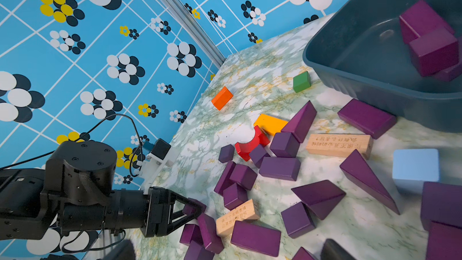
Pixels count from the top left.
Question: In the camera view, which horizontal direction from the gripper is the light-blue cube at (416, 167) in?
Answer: right

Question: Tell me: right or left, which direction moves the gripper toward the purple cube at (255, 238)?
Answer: right

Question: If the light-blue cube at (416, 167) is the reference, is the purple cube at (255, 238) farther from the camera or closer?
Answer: farther

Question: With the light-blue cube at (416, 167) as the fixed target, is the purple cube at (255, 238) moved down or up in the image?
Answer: up

